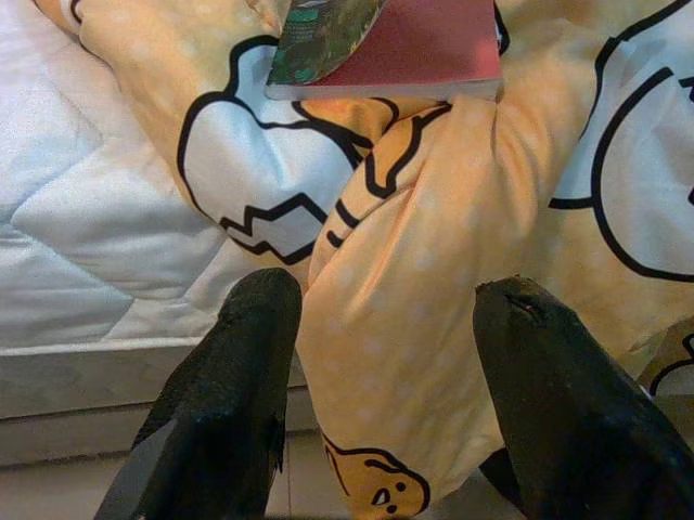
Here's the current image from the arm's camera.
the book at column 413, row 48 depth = 26.5 cm
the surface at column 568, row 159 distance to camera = 24.1 cm
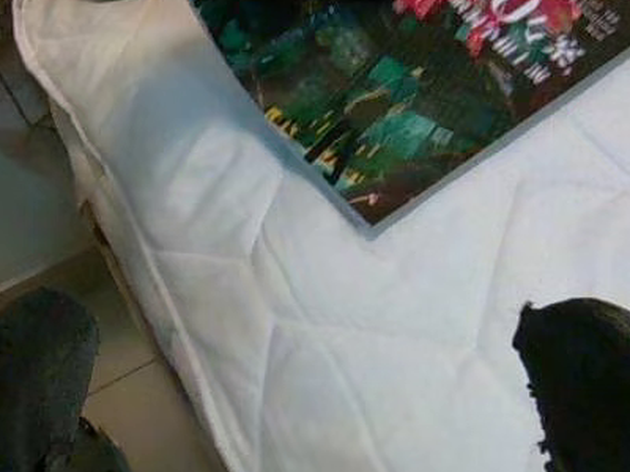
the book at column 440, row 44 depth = 31.9 cm
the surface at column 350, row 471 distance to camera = 25.4 cm
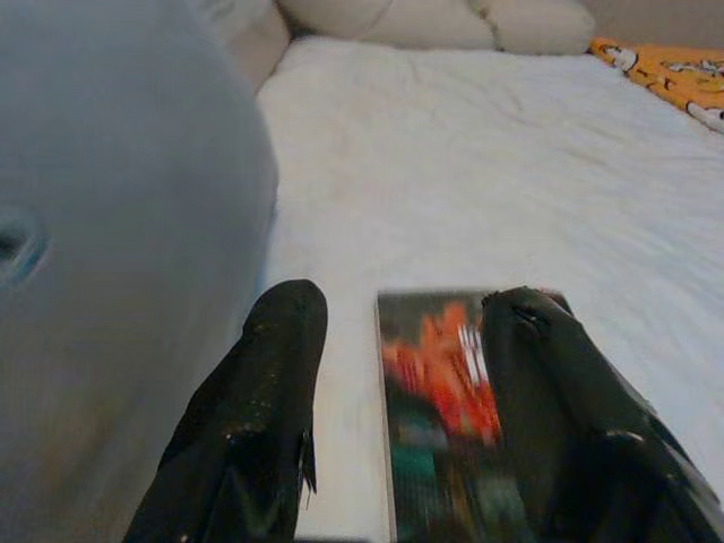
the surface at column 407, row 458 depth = 24.9 cm
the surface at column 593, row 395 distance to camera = 6.4 cm
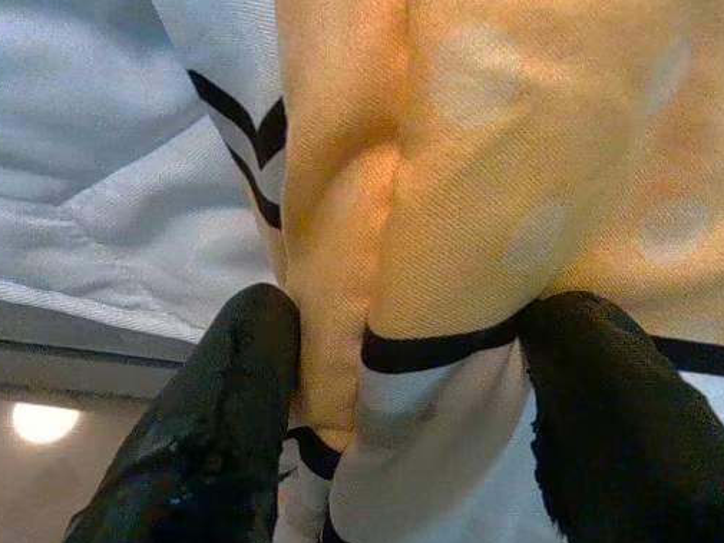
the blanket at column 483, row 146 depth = 6.6 cm
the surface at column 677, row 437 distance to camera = 6.3 cm
